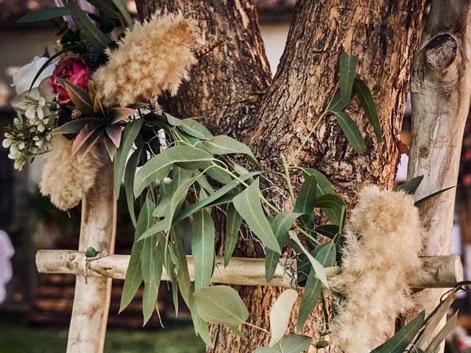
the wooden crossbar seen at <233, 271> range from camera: 1269 mm
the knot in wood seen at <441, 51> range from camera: 1229 mm
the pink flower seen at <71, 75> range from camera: 1330 mm
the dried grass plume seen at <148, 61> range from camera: 1223 mm
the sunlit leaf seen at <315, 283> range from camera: 1120 mm
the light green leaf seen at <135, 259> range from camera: 1239 mm
